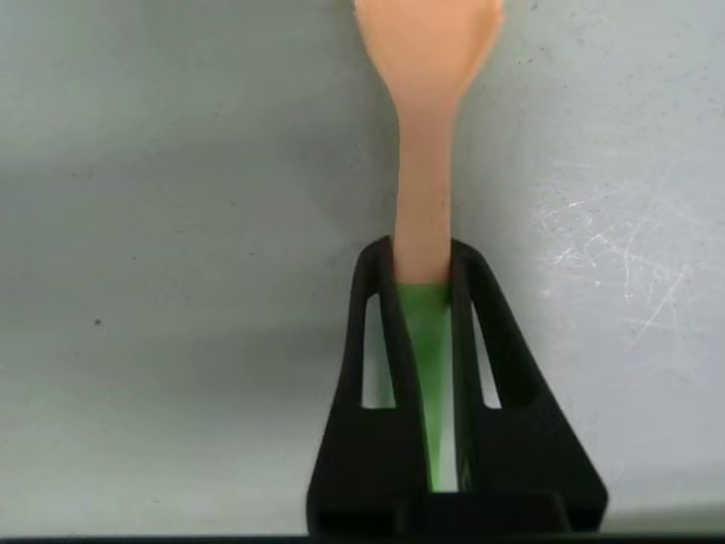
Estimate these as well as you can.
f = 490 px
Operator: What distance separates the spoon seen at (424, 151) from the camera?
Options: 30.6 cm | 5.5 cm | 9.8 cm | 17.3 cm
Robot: 9.8 cm
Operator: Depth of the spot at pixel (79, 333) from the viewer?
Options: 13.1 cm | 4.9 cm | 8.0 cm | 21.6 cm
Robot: 13.1 cm
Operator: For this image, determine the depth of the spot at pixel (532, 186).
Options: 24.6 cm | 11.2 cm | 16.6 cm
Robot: 11.2 cm
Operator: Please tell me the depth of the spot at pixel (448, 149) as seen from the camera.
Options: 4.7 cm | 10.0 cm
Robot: 10.0 cm
